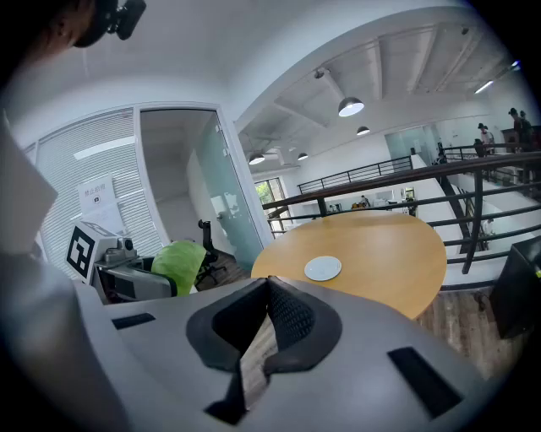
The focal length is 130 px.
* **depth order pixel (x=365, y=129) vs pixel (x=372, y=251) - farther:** pixel (x=365, y=129)
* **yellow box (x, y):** No yellow box visible
